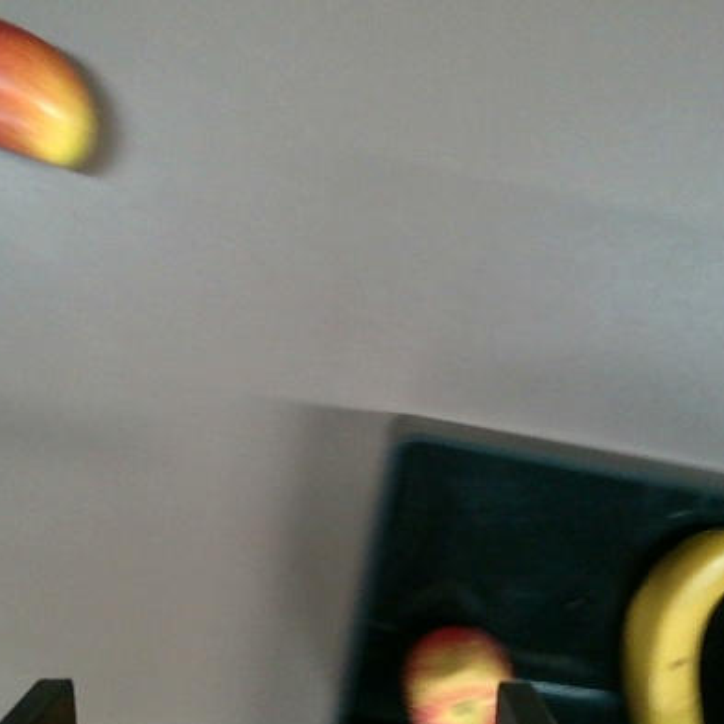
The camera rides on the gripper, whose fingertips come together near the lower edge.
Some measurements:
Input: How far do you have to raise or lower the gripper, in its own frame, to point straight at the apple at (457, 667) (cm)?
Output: It's 9.7cm down in the gripper's frame.
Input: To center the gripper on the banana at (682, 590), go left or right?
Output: The answer is right.
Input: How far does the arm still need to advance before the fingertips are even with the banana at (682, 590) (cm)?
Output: 28.2cm from the fingertips.
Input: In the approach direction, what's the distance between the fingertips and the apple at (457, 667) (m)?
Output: 0.271m along the approach axis.
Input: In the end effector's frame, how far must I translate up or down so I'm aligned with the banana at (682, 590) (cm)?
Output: Go 5.2cm down.
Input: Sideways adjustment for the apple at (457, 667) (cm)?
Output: 8.9cm right, approximately.
